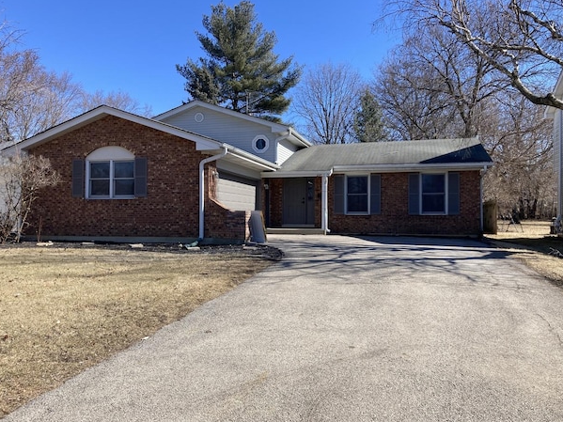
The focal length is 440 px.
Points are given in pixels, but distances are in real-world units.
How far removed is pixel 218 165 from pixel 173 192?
1608mm

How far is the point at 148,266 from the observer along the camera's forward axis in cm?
815

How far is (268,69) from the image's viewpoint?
106 ft

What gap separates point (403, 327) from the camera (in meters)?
4.53

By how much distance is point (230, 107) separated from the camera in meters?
32.4

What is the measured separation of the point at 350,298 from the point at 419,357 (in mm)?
2051

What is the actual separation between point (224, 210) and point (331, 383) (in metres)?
9.42

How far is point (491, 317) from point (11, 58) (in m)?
19.3

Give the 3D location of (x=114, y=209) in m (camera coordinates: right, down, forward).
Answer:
(-4.98, -0.06, 13.17)

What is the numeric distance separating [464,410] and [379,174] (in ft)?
46.9

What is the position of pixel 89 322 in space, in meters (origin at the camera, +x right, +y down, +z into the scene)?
(-1.97, 1.15, 4.52)

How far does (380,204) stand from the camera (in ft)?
54.2

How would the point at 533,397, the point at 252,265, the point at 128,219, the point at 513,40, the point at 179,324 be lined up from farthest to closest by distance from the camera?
1. the point at 128,219
2. the point at 513,40
3. the point at 252,265
4. the point at 179,324
5. the point at 533,397

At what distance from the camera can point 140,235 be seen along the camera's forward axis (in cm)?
1300

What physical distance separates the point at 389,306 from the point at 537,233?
59.9 ft

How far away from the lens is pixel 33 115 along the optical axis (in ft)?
98.9

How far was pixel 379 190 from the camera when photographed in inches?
653

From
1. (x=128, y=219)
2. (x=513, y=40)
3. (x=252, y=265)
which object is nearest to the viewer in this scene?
(x=252, y=265)

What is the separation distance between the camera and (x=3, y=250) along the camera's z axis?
10.7 metres

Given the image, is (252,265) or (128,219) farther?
(128,219)

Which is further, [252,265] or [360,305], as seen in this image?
[252,265]

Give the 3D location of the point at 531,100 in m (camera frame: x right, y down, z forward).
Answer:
(5.81, -2.58, 10.43)

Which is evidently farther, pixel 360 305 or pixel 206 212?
pixel 206 212
